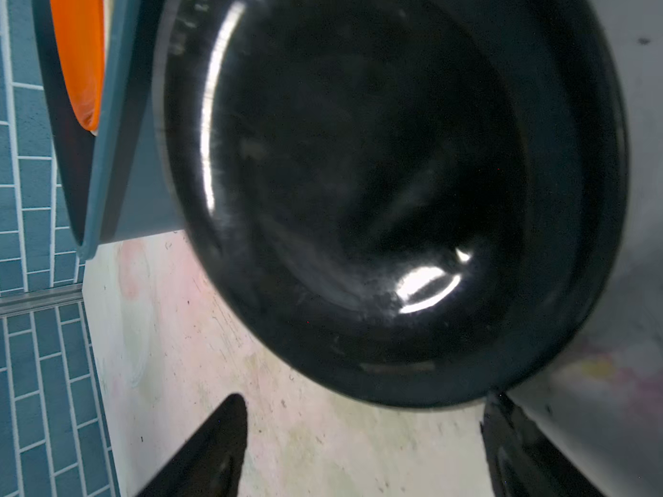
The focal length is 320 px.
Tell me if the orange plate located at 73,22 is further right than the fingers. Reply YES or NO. NO
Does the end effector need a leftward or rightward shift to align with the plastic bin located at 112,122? Looks like left.
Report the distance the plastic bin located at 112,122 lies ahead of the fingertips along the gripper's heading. Approx. 0.060 m.
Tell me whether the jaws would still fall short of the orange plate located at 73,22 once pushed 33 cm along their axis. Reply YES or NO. NO
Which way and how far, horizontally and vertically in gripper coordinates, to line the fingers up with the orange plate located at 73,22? It's 0.193 m to the left and 0.103 m up.
